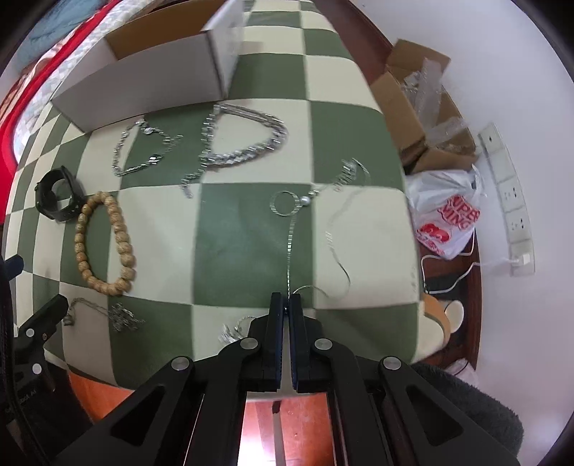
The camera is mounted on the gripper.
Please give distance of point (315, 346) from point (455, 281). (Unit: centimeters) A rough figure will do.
74
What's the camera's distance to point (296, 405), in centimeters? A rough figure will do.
51
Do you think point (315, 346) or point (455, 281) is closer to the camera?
point (315, 346)
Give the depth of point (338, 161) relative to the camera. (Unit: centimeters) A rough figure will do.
15
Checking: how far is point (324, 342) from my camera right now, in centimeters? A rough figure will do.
8
